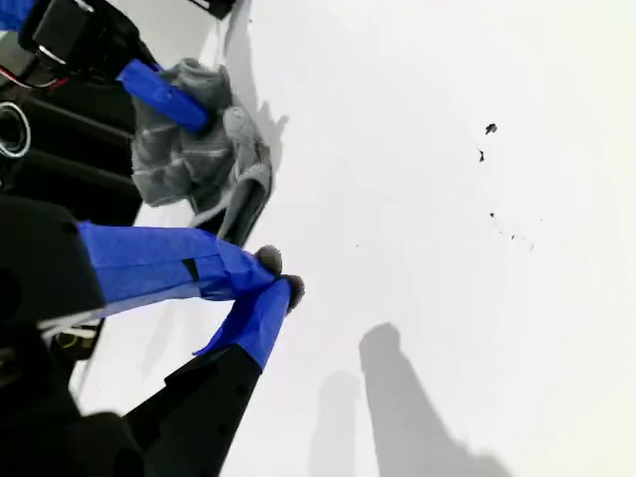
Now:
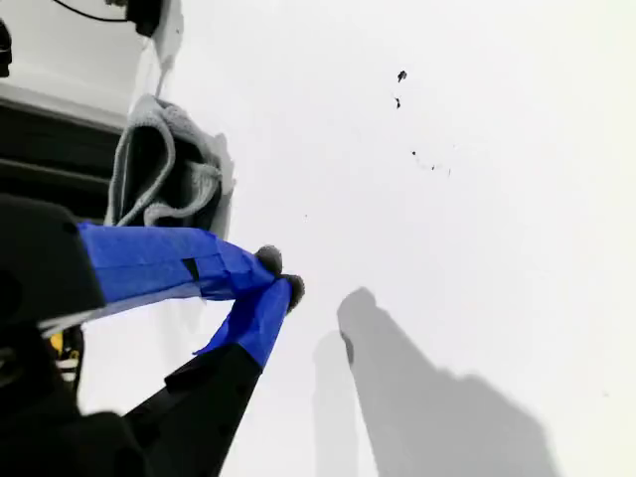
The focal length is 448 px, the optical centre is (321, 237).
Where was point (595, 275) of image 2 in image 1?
out of view
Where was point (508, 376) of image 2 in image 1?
out of view
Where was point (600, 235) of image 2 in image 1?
out of view
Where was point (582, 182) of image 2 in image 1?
out of view
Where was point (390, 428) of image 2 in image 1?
out of view
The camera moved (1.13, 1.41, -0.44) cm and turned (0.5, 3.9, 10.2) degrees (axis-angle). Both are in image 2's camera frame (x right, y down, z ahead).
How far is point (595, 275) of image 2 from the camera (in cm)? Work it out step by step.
Match in image 1: out of view, so can't triangulate
Estimated depth ~ 8.9 cm
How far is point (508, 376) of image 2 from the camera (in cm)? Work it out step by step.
Match in image 1: out of view, so can't triangulate
Estimated depth ~ 10.1 cm
